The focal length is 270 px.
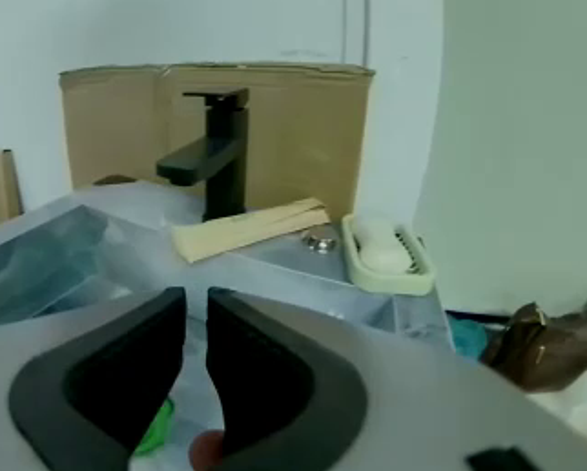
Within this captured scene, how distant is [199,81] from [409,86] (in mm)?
291

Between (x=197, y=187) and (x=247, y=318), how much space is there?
37.3cm

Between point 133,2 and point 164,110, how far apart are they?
22.0 centimetres

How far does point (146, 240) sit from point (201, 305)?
11.2cm

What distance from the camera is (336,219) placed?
40.3cm

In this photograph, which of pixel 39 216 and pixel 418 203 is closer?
pixel 39 216

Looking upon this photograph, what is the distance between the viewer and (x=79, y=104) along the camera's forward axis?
40.1 centimetres

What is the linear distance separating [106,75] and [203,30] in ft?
0.709

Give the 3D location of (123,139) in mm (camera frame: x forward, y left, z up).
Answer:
(417, 310, 167)

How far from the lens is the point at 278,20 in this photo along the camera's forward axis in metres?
0.315

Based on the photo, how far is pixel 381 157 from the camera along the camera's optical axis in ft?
1.220

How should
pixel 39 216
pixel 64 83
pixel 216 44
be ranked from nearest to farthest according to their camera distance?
pixel 39 216
pixel 216 44
pixel 64 83

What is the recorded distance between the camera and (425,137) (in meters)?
0.352

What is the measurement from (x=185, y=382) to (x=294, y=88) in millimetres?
382

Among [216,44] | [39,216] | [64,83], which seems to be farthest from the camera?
[64,83]

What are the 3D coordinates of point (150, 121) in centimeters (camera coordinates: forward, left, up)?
(38.9, 23.5, 18.6)

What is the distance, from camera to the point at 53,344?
55mm

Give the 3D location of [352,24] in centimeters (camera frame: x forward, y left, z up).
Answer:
(30.4, -9.7, 26.2)

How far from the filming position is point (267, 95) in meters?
0.341

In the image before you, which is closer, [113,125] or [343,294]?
[343,294]

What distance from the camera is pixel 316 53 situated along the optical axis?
1.098 ft

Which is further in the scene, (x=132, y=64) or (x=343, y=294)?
(x=132, y=64)

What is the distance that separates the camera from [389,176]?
384mm
